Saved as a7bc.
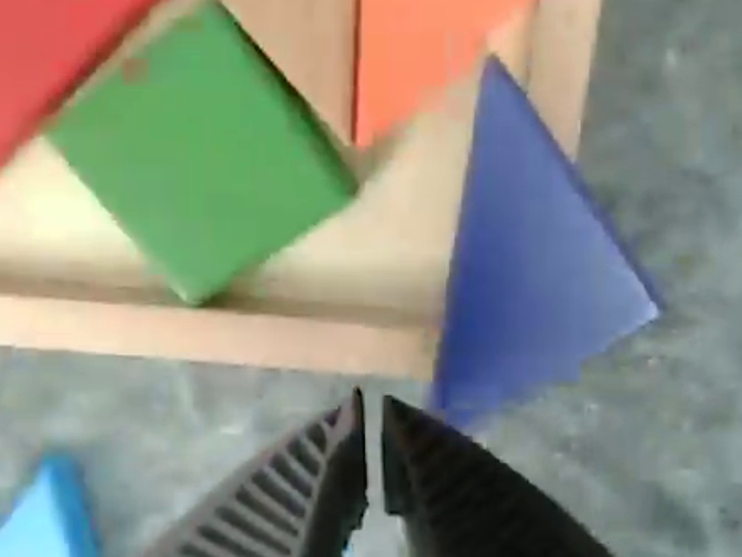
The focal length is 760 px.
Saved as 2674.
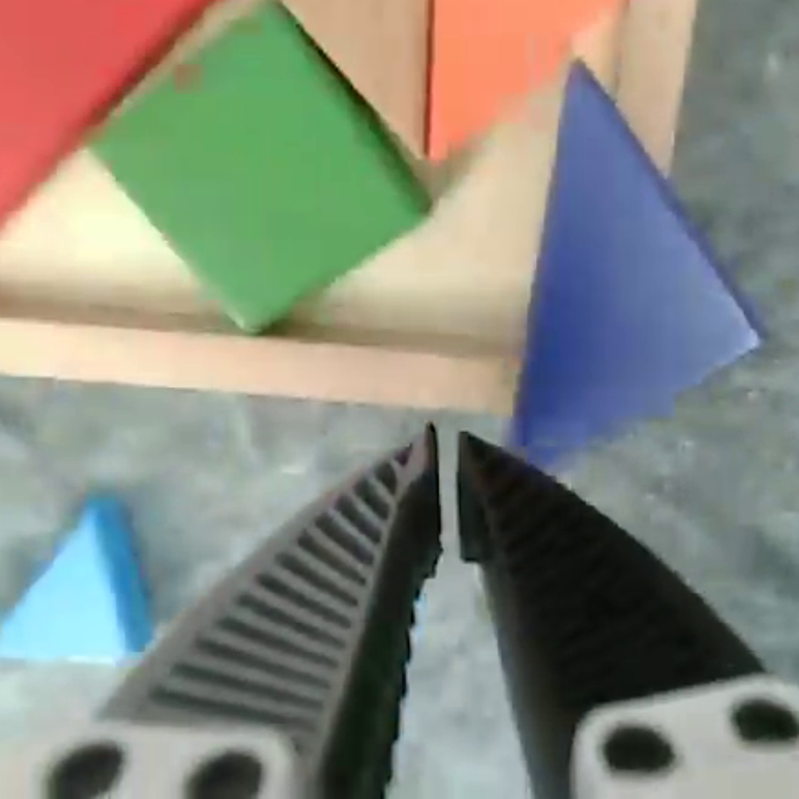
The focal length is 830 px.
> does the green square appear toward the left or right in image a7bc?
left
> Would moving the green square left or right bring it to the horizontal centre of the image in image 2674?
right
